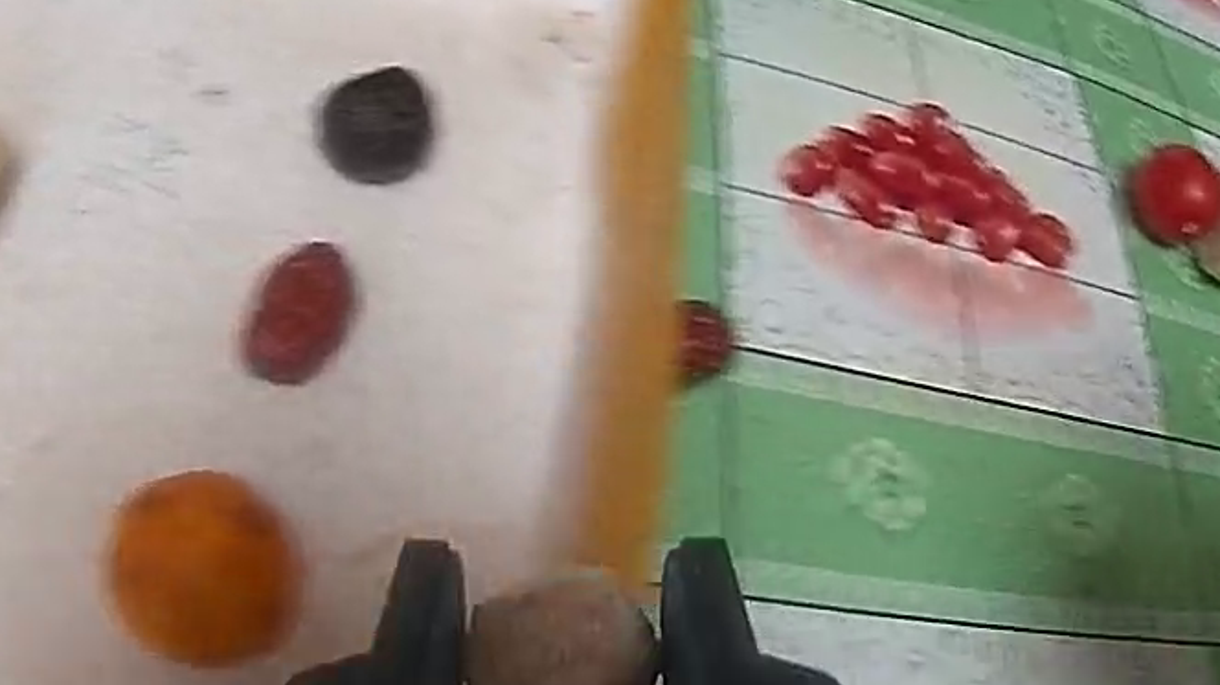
If a depth map placed the brownish round fruit @ (559, 663) at the distance where the dark plum really is, would the mapped distance for the brownish round fruit @ (559, 663) be too high or too low?
Answer: Too high
Seen from the camera, does reaching the red date from its left put the hand between the brownish round fruit @ (559, 663) and the red date?
Answer: No
Would cropping away the right half of this picture keep the dark plum in view?
Answer: Yes
To increase the gap between the brownish round fruit @ (559, 663) and the red date by moving only the brownish round fruit @ (559, 663), do I sweep it right or left in the image?
Answer: Right
Which half of the photo would you search to find the dark plum, left or right?
Answer: Left
Does the dark plum fail to be farther from the lens than the brownish round fruit @ (559, 663)?
Answer: No
